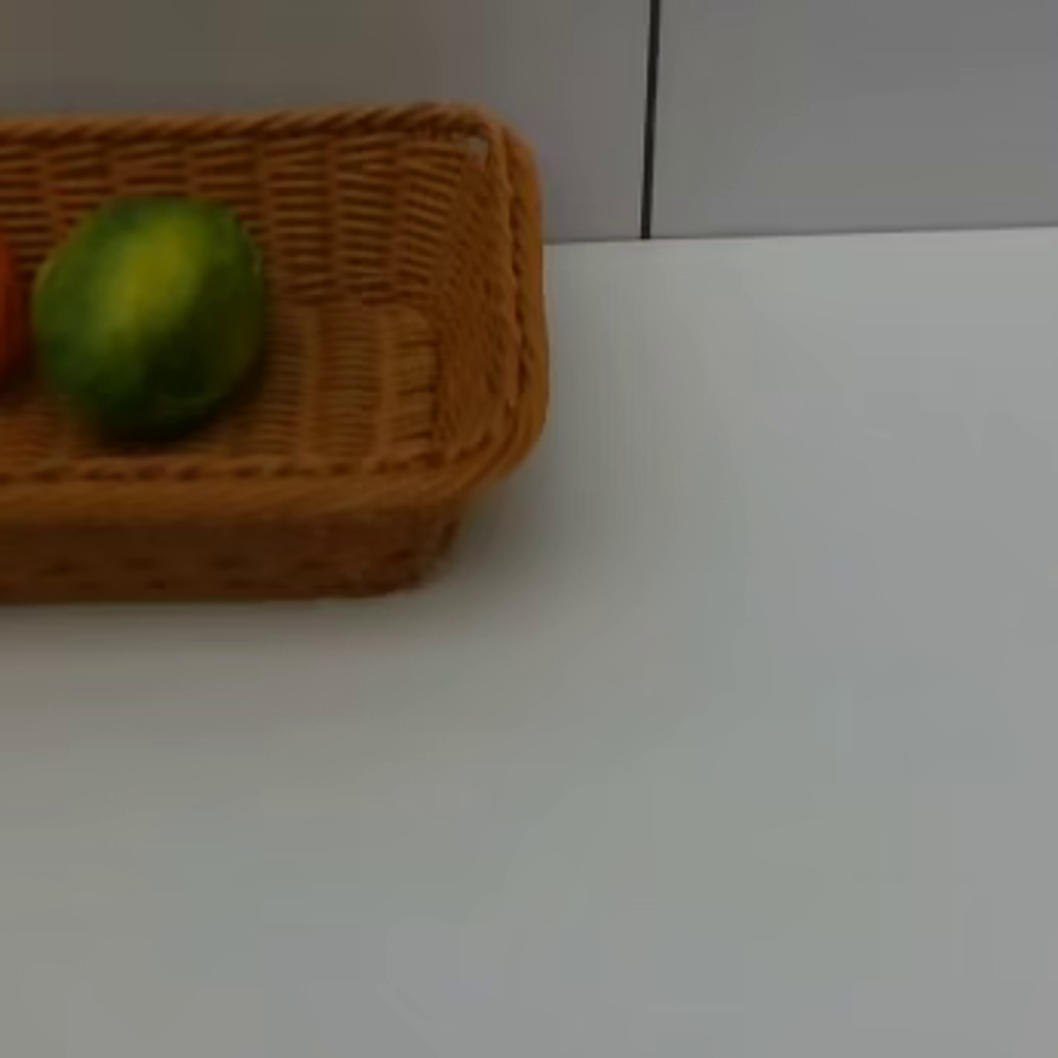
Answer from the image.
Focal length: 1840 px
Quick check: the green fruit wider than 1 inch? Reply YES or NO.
YES
